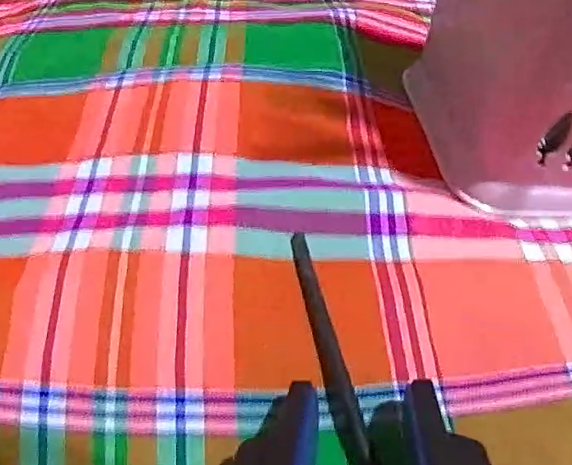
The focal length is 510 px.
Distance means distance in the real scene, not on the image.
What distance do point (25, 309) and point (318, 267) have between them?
88 millimetres

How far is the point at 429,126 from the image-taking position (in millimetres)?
203

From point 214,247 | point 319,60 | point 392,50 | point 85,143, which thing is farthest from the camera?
point 392,50

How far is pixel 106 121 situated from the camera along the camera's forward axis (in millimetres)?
183

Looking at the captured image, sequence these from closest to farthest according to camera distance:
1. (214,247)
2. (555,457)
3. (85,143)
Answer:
(555,457), (214,247), (85,143)

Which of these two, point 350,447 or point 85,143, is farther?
point 85,143

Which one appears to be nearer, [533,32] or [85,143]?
[533,32]

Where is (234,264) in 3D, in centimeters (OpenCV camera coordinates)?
(-1.5, 0.9, 14.9)

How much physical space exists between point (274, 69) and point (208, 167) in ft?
0.212

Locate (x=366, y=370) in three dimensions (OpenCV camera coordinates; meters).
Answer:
(0.021, 0.037, 0.132)

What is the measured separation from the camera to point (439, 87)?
199 mm

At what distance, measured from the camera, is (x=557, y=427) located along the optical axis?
123 millimetres

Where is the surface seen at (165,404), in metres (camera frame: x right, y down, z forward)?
(-0.031, 0.043, 0.120)

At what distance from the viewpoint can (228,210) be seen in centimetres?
16.1

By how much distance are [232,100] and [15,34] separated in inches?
5.36

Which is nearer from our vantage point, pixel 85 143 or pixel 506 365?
pixel 506 365

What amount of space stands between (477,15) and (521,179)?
0.063 meters

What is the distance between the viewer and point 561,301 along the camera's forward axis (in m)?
0.152

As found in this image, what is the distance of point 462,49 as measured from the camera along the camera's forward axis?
178mm

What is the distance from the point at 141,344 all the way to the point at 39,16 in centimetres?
21.2

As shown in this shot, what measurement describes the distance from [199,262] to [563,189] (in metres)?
0.139

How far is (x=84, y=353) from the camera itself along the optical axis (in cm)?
12.5

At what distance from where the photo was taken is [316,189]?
0.171 metres
